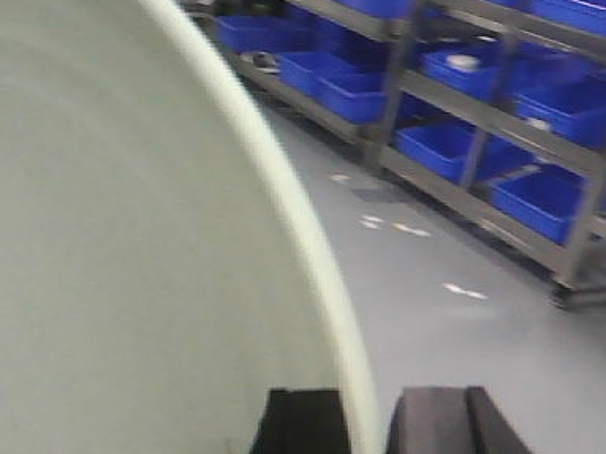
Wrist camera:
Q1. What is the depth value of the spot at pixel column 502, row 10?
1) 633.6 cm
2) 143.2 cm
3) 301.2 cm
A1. 3) 301.2 cm

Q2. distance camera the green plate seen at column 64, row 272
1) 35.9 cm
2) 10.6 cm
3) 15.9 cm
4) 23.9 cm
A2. 3) 15.9 cm

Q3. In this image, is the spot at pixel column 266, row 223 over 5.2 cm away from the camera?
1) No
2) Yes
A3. 2) Yes

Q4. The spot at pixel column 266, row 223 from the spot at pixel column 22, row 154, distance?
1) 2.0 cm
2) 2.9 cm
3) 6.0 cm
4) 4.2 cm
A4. 3) 6.0 cm

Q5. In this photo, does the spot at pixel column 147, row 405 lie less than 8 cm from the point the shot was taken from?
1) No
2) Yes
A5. 1) No

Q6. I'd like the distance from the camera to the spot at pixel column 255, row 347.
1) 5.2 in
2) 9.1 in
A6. 1) 5.2 in

